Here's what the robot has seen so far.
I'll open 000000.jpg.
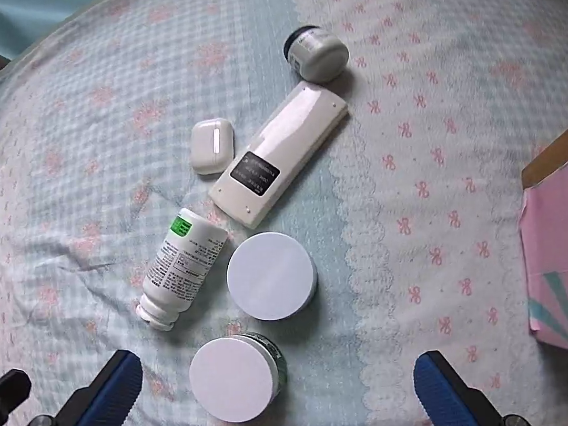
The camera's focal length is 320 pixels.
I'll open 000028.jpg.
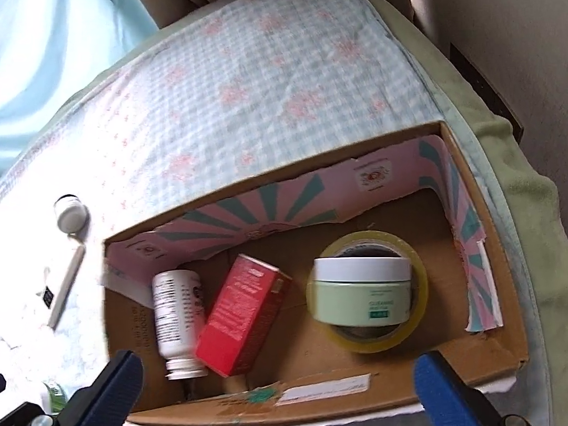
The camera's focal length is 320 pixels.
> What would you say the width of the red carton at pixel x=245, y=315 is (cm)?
About 5.6 cm across.
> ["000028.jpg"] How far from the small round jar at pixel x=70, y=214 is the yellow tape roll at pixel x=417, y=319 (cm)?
Somewhere around 48.9 cm.
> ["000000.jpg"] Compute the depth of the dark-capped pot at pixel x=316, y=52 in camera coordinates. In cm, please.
25.0 cm or so.
